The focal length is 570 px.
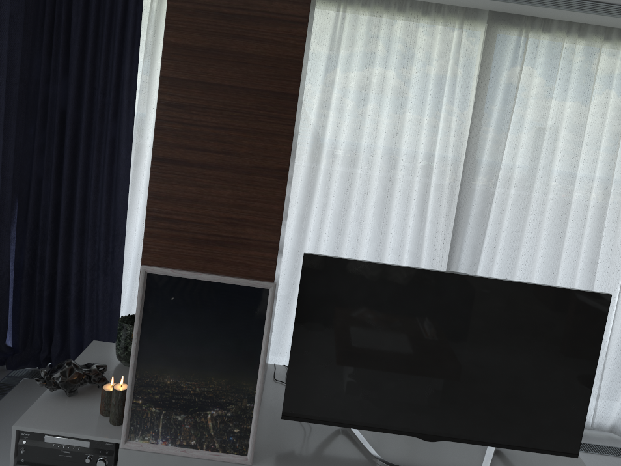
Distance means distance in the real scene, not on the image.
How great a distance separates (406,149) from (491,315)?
4.95 ft

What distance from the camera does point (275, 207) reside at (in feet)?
6.86

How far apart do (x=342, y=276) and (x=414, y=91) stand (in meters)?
1.67

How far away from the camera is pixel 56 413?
7.87 feet

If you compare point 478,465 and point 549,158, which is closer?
point 478,465

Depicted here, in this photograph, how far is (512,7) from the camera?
3.09 metres

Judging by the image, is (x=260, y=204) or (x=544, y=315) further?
(x=544, y=315)

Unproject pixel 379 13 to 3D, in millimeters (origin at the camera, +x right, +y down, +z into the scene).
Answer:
(414, -1308, 3328)

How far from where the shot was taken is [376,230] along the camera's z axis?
143 inches

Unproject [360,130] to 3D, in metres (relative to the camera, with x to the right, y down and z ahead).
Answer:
(0.31, -0.63, 3.48)

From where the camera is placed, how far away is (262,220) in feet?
6.89

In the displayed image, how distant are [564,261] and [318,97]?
1877mm

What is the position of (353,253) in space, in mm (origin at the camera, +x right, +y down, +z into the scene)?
(270, 128, 3674)

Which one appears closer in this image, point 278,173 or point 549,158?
point 278,173

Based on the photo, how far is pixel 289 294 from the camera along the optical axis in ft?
12.1

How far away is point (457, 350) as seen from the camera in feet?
7.75

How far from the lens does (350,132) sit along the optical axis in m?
3.52

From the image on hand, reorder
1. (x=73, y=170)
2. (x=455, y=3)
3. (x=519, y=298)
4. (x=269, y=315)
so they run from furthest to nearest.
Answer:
(x=73, y=170)
(x=455, y=3)
(x=519, y=298)
(x=269, y=315)

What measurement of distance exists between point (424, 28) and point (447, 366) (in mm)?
2057

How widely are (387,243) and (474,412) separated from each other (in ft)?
4.71

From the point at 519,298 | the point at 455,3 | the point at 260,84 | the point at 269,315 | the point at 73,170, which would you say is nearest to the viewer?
the point at 260,84

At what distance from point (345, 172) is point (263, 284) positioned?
1.58m

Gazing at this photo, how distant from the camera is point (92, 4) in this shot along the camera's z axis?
3.24 metres
